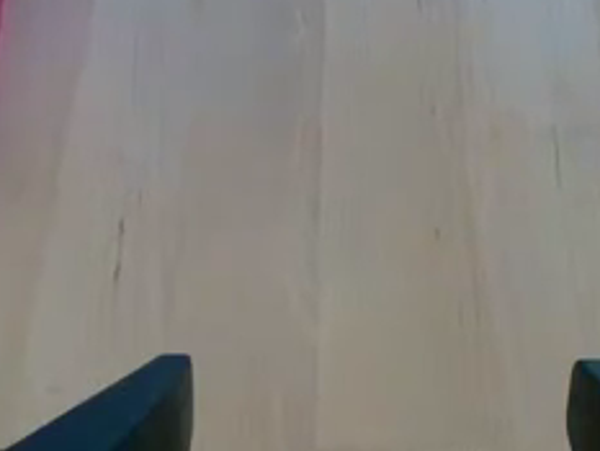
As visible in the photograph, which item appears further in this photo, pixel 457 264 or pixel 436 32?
pixel 436 32

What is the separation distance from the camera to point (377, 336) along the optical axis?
0.241 m

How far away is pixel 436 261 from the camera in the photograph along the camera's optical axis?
25.0 centimetres

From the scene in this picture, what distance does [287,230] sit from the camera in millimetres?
264

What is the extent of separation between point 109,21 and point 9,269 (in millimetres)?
109

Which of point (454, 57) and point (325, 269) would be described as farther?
point (454, 57)

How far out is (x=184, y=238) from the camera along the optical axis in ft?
0.887

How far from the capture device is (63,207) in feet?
0.937

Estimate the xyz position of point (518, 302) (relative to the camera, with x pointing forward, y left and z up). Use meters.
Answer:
(0.238, -0.063, -0.022)

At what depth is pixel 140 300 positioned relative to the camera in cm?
26.1

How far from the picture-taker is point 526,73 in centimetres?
27.9

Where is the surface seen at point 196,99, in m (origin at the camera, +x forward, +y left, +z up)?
(0.299, 0.037, 0.045)

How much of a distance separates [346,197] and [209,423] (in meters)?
0.083

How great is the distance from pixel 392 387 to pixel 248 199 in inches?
3.15

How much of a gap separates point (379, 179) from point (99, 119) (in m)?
0.106

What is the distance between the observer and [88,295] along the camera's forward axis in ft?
0.873

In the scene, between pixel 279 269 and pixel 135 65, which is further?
pixel 135 65

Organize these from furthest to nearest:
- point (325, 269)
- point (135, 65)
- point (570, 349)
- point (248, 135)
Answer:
point (135, 65) → point (248, 135) → point (325, 269) → point (570, 349)

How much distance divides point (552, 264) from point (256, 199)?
95 mm

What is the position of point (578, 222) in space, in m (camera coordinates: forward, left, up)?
(0.248, -0.083, 0.001)

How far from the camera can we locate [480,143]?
0.268 meters

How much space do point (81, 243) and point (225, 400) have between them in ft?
0.253

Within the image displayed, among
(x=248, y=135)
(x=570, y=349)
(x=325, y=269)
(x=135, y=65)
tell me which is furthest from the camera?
(x=135, y=65)
